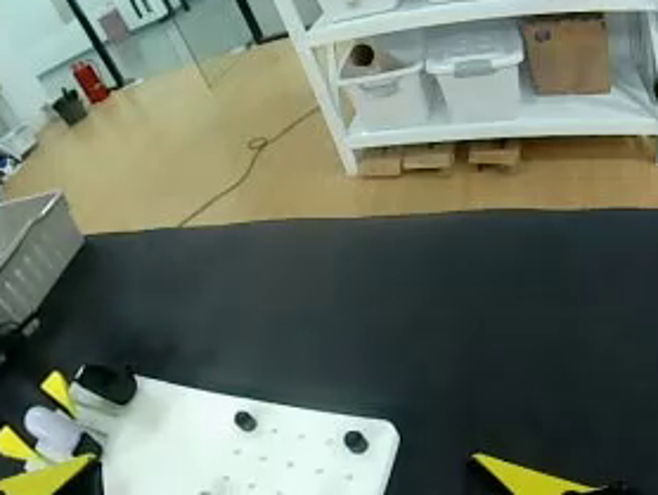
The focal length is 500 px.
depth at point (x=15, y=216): 0.6 meters
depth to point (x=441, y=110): 1.7 meters
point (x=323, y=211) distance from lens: 1.8 meters
